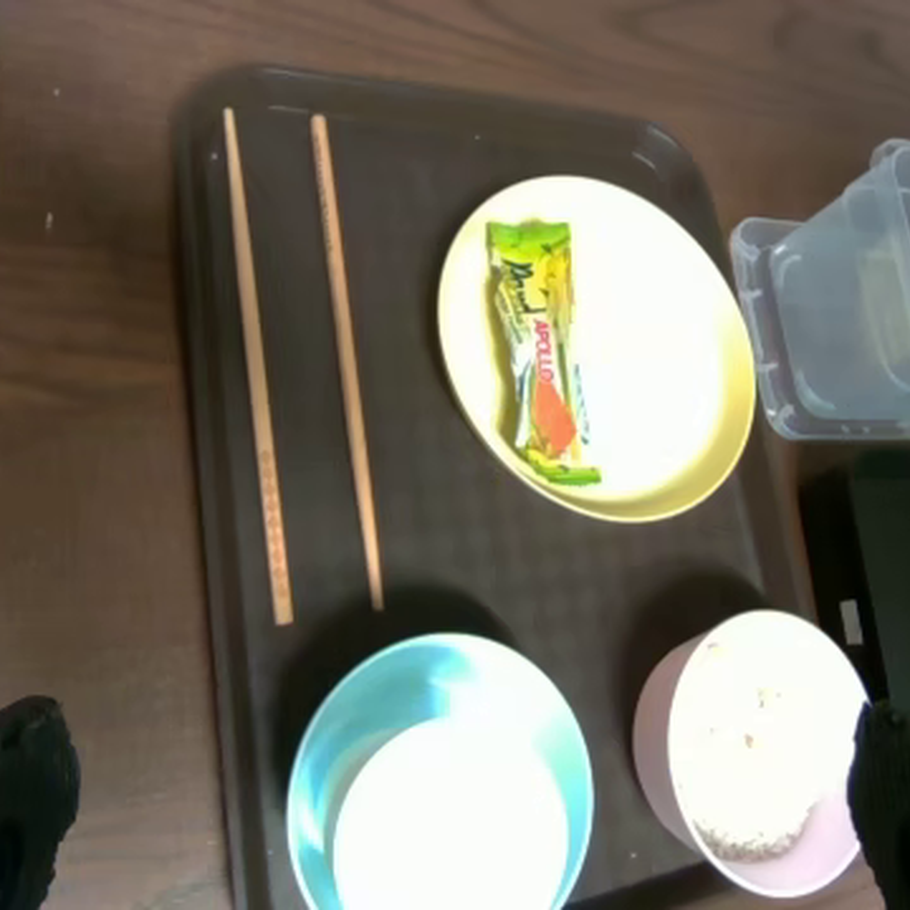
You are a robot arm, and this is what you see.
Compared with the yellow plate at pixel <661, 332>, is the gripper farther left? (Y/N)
Y
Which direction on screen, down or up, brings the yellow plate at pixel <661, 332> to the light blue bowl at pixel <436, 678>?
down
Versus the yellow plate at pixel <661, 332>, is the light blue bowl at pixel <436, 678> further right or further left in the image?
left
